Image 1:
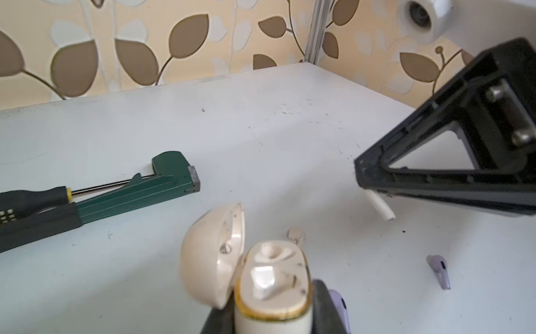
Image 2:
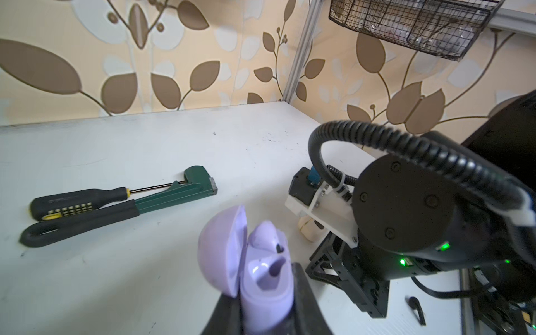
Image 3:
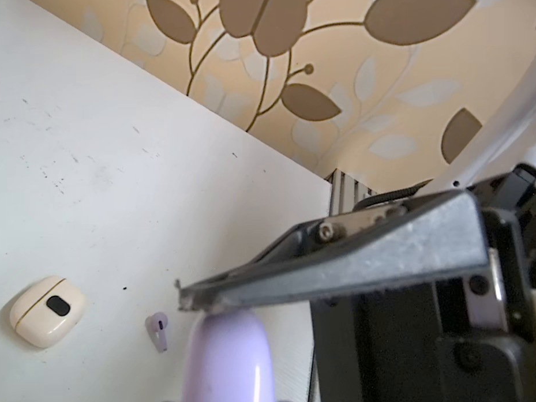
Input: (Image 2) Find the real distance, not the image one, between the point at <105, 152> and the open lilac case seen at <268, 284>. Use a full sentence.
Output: From the point at <105, 152> to the open lilac case seen at <268, 284> it is 399mm.
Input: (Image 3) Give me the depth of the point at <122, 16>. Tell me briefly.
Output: The point at <122, 16> is at a depth of 690mm.
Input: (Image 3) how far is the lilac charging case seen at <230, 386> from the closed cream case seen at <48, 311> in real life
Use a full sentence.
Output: Between the closed cream case seen at <48, 311> and the lilac charging case seen at <230, 386>, the distance is 257mm.
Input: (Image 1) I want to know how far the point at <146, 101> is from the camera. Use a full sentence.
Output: As far as I can tell, the point at <146, 101> is 468mm from the camera.
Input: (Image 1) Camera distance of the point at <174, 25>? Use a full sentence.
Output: The distance between the camera and the point at <174, 25> comes out to 519mm.
